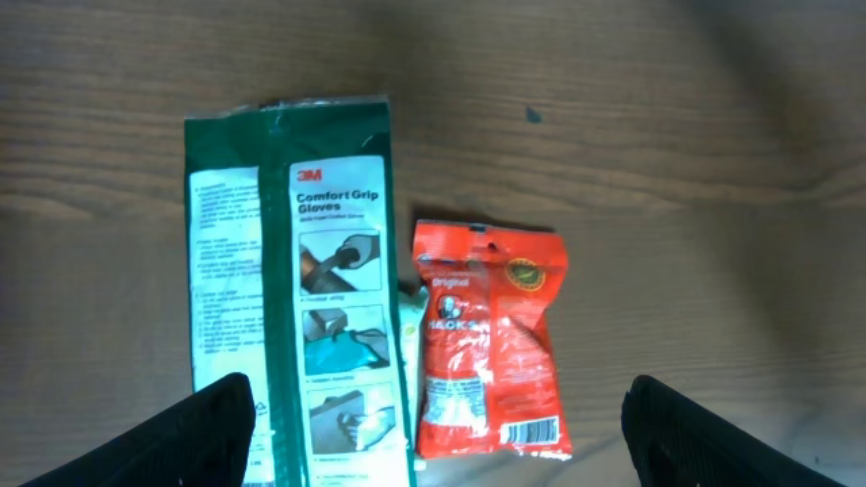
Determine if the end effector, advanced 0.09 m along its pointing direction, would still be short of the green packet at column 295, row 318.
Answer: yes
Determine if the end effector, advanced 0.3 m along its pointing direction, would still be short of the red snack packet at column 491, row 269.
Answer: no
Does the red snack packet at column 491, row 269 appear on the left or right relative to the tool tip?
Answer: right
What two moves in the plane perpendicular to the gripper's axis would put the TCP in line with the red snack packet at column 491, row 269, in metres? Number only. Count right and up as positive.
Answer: [0.038, -0.076]
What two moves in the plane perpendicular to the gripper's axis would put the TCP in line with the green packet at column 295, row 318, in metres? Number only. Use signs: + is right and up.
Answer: [-0.085, -0.086]
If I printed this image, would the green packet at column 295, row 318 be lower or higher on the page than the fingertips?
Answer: higher
